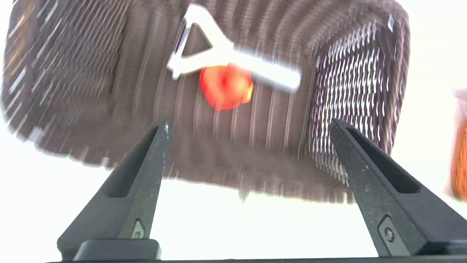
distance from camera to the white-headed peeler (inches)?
10.8 in.

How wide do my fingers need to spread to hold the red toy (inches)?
2.5 in.

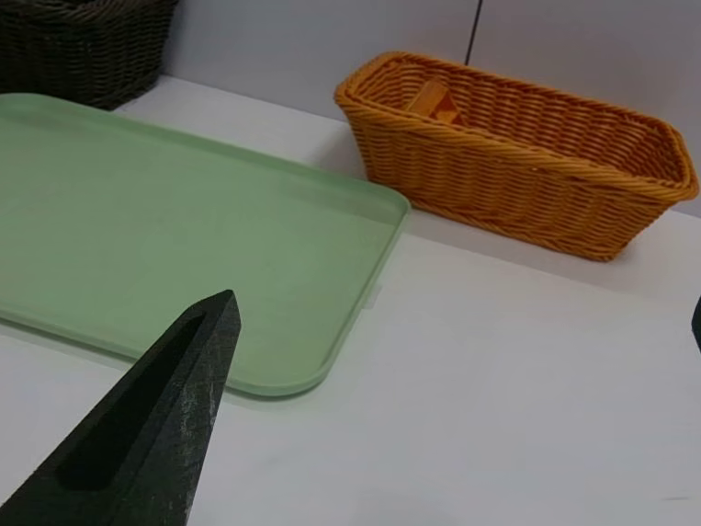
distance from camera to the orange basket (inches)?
18.2 in.

